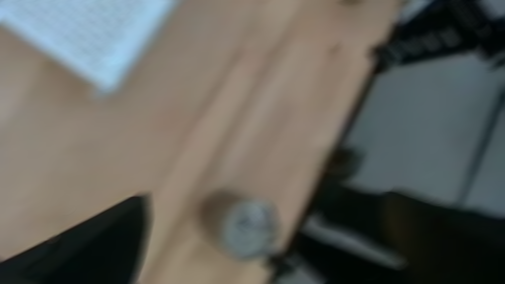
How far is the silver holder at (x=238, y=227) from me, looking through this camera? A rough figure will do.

Approximately 16 inches.

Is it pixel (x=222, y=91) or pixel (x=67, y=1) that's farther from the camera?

Pixel (x=222, y=91) is deeper.

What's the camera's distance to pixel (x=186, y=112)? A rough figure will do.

Approximately 18 inches.

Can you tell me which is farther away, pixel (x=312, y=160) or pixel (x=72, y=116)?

Pixel (x=312, y=160) is more distant.

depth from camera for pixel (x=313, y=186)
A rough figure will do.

22 inches.

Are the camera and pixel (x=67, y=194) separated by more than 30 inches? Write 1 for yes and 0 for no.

0

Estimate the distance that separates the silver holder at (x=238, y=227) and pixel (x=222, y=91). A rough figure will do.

Straight line: 8 inches.

